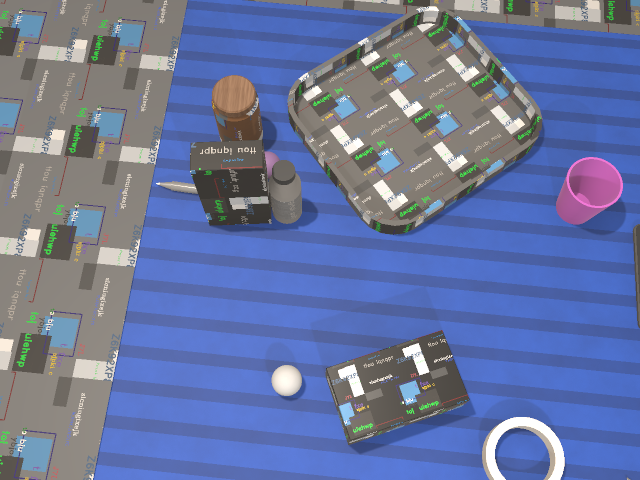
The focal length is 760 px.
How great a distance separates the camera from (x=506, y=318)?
1.046 meters

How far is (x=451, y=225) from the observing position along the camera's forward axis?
3.585 feet

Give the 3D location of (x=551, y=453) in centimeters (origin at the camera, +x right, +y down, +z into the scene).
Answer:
(29.5, 27.2, 97.4)

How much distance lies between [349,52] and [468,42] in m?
0.188

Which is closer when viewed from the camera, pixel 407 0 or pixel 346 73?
pixel 346 73

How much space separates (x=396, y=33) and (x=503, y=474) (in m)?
0.668

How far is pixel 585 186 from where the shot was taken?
1.089m

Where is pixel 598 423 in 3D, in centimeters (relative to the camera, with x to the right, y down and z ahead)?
(36.3, 23.9, 99.7)

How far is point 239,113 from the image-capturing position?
102.3 cm

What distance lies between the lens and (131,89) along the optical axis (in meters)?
2.055

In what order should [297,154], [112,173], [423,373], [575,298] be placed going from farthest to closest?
[112,173] > [297,154] > [575,298] > [423,373]

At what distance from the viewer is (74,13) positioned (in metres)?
2.139

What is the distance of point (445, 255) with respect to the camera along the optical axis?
3.534 ft

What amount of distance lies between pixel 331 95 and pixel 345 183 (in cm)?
16.6

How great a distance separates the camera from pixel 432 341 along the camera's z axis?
97.3 centimetres

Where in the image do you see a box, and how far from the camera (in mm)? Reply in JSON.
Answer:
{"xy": [396, 387], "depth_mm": 953}

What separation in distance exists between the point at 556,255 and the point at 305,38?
0.507m

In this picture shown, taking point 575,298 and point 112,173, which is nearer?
point 575,298
